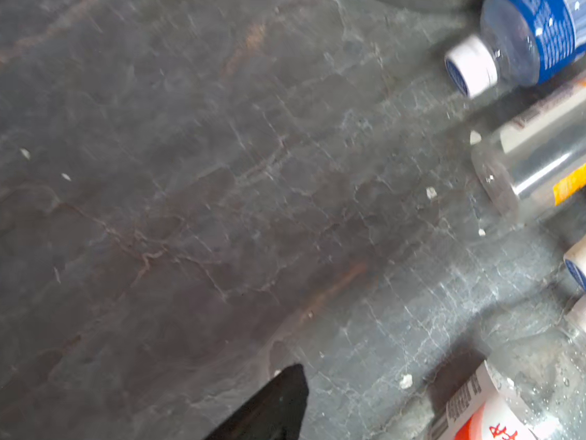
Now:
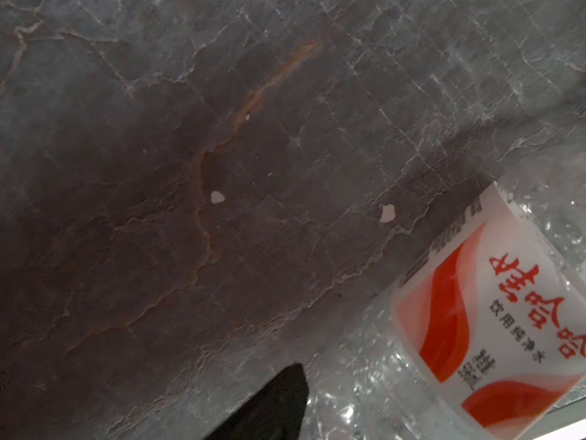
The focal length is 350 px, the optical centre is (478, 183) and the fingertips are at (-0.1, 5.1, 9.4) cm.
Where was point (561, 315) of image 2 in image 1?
out of view
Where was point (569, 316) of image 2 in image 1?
out of view
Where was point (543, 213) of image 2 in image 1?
[518, 393]
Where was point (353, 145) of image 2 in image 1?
[385, 333]
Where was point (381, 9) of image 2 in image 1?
[409, 242]
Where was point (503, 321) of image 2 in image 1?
out of view
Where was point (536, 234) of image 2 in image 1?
[515, 408]
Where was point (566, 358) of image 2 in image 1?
out of view
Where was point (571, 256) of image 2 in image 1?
[535, 422]
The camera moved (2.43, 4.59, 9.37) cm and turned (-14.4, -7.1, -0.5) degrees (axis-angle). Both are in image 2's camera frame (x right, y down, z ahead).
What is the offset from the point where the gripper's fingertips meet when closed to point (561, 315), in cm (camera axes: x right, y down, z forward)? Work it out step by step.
Same point in image 1: out of view, so can't triangulate
Depth by eye ≈ 9.6 cm
Right of the camera ≈ 2.3 cm
Down from the camera ≈ 3.4 cm
From the fingertips = (right, down, depth) - fingertips = (2.3, 3.4, 9.6) - (-0.1, 5.1, 9.4) = (2.4, -1.7, 0.2) cm
Between the fingers? maybe
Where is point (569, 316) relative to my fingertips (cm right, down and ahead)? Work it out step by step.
Same point in image 1: out of view, so can't triangulate
Depth by eye ≈ 9.6 cm
Right of the camera ≈ 2.5 cm
Down from the camera ≈ 3.4 cm
From the fingertips = (right, down, depth) - fingertips = (2.5, 3.4, 9.6) - (-0.1, 5.1, 9.4) = (2.6, -1.7, 0.2) cm
Between the fingers? maybe
